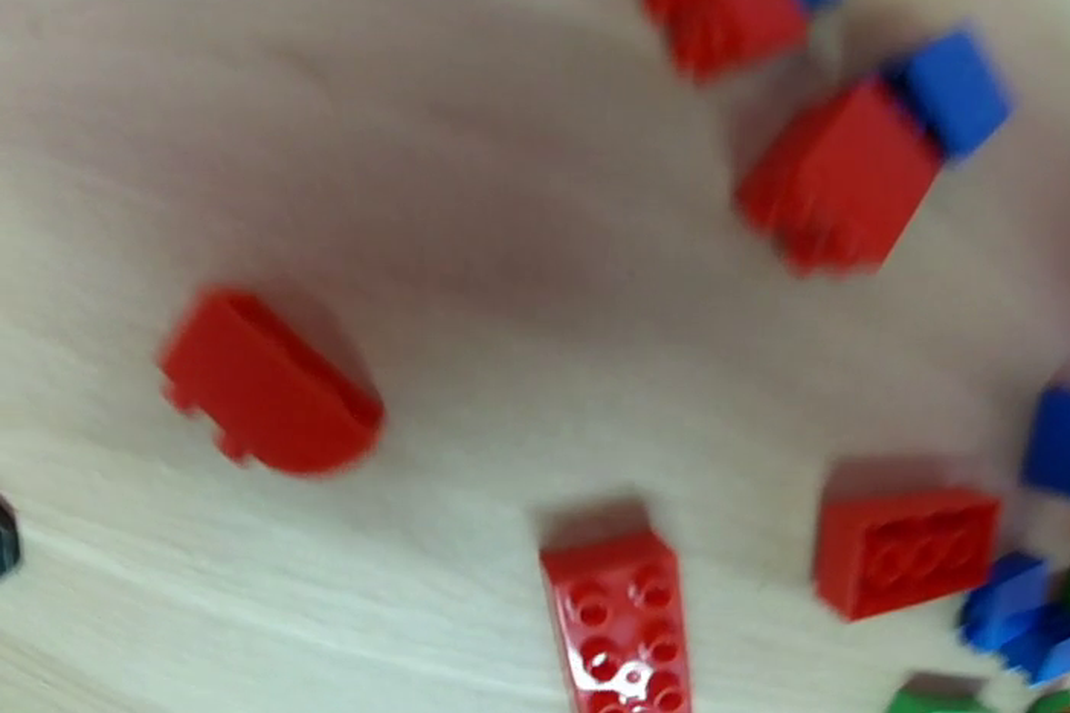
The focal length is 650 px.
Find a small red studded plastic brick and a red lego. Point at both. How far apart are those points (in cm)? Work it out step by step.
Small red studded plastic brick: pixel (837, 188), depth ≈ 13.1 cm
Red lego: pixel (617, 597), depth ≈ 15.1 cm
Gap in the image plane ≈ 10.7 cm
Depth gap = 15.1 - 13.1 = 2.0 cm
Distance = √(gap in the image plane² + depth gap²) = √(10.7² + 2.0²) = 10.9 cm
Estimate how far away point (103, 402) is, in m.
0.120
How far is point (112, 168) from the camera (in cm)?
10.7
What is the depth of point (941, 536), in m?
0.177
